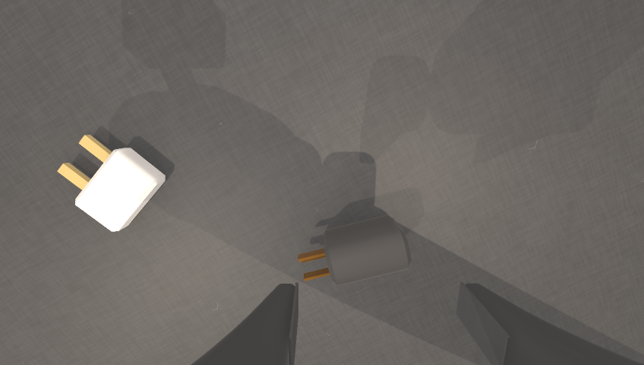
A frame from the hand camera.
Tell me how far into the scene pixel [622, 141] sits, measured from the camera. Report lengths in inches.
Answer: 7.4
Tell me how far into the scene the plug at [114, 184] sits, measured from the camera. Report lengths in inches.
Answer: 6.6
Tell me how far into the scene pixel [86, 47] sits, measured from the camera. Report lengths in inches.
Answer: 6.6
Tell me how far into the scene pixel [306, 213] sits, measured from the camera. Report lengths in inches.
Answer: 7.5
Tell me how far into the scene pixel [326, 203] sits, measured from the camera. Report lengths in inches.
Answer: 7.5
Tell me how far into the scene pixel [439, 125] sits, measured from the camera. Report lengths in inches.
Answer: 7.2
